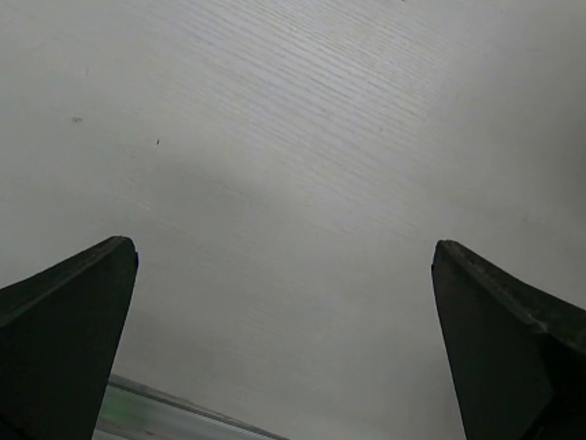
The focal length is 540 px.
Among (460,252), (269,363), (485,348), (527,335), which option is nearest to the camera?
(527,335)

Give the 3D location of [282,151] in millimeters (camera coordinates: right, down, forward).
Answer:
(-6, -44, 340)

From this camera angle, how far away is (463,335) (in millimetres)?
122

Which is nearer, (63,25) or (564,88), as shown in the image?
(63,25)

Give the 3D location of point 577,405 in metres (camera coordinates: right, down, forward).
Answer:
(0.038, 0.025, 0.072)

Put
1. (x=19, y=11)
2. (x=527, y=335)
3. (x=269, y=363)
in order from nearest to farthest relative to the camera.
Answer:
(x=527, y=335) < (x=19, y=11) < (x=269, y=363)

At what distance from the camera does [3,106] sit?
309 millimetres

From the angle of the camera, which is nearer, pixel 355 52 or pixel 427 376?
pixel 355 52

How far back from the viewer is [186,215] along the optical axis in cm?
33.5

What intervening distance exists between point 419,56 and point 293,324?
19.3 cm

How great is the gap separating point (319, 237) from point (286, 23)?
13.7 centimetres

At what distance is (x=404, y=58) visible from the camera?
0.34 meters

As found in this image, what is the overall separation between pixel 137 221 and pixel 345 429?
19.6 cm

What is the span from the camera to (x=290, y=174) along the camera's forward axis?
13.49 inches

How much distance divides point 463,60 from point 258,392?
0.844 feet

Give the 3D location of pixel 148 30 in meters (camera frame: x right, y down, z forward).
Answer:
(-0.087, -0.113, 0.317)

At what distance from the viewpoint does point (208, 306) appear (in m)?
0.34

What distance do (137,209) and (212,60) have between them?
10.2cm

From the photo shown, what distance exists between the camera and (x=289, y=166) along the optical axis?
342mm

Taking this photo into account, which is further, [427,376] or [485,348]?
[427,376]

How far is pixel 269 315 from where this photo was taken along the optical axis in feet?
1.15

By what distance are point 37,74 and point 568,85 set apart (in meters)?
0.35

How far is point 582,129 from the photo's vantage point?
37.2cm
